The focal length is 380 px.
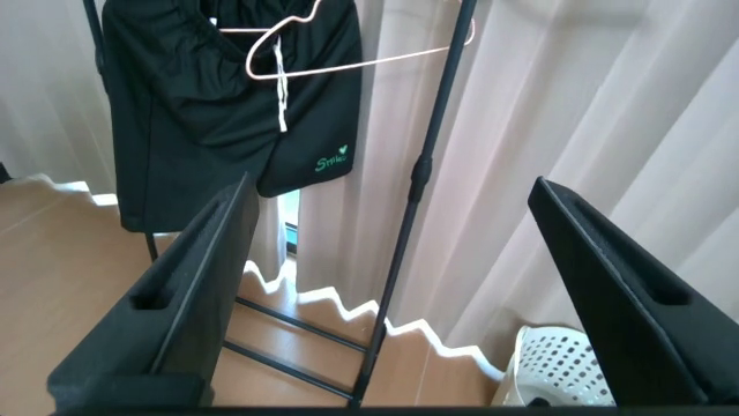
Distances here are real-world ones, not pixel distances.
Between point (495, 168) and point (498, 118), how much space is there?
5.35 inches

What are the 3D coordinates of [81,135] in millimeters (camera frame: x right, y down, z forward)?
(-1069, -264, 1375)

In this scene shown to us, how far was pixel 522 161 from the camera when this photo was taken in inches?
33.50

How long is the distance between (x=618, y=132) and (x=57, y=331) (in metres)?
1.62

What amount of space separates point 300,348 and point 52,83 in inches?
48.23

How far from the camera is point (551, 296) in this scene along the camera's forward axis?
3.285 ft

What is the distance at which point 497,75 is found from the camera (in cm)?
73.1

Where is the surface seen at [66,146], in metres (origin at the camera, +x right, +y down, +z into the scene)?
(-1.186, -0.238, 1.447)

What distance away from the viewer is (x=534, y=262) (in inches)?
39.89

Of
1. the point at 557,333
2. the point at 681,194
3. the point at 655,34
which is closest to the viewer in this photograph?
the point at 655,34

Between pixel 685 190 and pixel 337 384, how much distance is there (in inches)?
40.84

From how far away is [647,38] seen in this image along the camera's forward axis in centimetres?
61.1

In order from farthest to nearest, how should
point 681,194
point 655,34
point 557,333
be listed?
point 557,333, point 681,194, point 655,34

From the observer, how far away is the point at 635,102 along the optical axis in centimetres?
68.3

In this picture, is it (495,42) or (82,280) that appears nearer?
(495,42)

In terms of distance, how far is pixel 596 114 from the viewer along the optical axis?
0.71 m

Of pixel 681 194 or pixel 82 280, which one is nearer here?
pixel 681 194

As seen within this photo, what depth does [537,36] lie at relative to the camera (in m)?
0.71

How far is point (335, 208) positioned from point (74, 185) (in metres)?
1.28

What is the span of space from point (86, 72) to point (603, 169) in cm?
146.7

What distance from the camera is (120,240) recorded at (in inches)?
57.95

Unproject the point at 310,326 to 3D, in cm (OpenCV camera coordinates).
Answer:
(-20.0, 41.7, 129.7)
